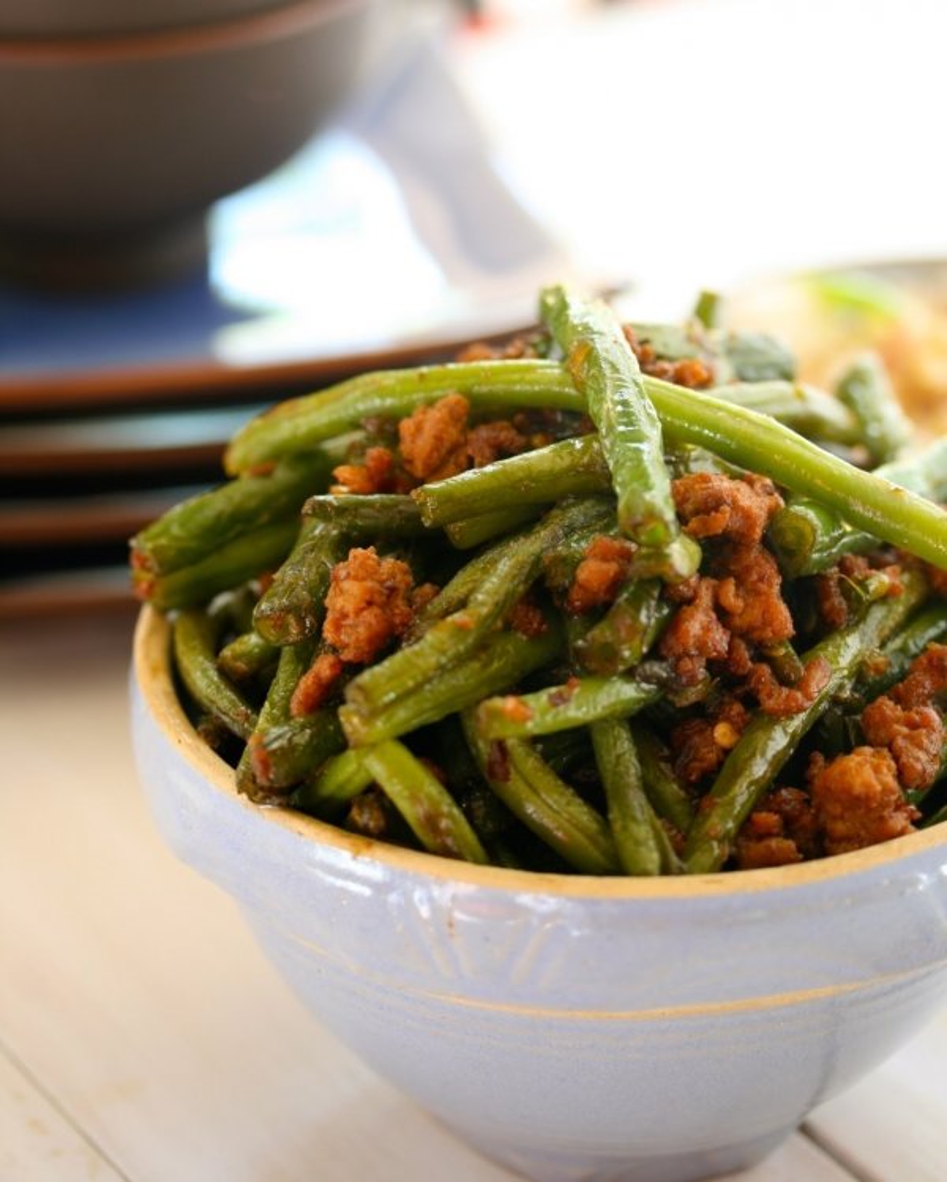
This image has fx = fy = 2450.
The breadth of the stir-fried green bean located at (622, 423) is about 0.9 cm.
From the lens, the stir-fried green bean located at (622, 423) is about 36.5 cm away.
